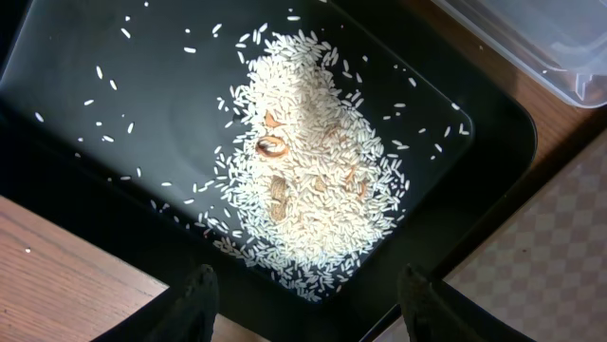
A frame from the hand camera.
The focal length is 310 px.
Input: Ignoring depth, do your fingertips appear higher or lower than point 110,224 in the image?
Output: lower
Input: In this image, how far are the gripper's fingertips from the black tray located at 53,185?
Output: 16.5 cm
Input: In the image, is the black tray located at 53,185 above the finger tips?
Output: yes
